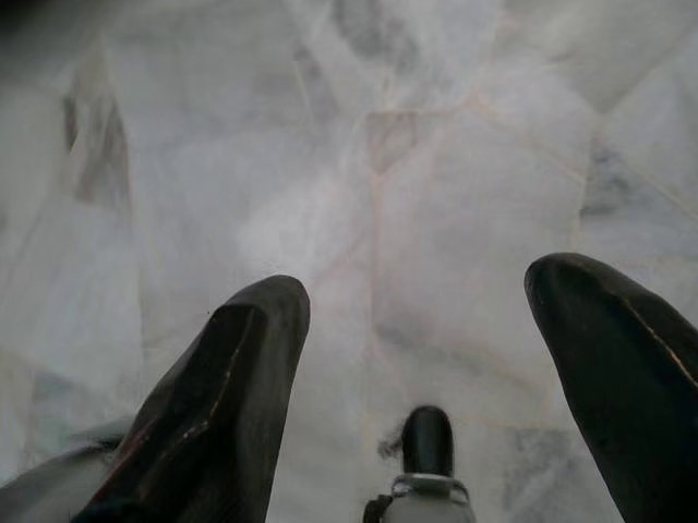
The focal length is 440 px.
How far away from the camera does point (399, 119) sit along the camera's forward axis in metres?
0.693

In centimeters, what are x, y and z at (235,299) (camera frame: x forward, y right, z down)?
(8.0, -2.0, 0.8)

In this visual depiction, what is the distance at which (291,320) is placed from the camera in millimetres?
87

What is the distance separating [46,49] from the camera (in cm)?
83.6

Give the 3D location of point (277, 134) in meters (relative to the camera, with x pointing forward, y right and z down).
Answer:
(0.725, -0.112, -0.198)

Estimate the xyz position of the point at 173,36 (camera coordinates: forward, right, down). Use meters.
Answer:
(0.813, -0.315, -0.402)

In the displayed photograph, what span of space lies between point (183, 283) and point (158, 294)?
0.161 feet

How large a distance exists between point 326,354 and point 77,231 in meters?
0.499

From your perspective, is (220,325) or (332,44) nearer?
(220,325)

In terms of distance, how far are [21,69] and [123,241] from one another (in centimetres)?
40.7

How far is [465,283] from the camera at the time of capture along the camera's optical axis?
0.661 metres

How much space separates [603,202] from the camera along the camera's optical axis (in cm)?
65.6

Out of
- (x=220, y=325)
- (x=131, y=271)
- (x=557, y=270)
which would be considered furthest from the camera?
(x=131, y=271)

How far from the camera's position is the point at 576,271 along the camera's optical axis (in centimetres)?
8.5

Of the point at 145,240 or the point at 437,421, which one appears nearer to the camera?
the point at 437,421

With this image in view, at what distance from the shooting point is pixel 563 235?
0.658 metres

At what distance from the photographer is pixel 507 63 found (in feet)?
2.247

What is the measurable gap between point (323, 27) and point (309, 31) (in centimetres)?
2.5

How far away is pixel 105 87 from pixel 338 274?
565mm

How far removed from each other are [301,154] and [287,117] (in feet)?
0.229

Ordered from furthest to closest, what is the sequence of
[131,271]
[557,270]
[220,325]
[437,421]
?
[131,271]
[437,421]
[557,270]
[220,325]

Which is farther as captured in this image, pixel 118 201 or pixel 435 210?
pixel 118 201

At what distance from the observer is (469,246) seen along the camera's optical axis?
66.5cm
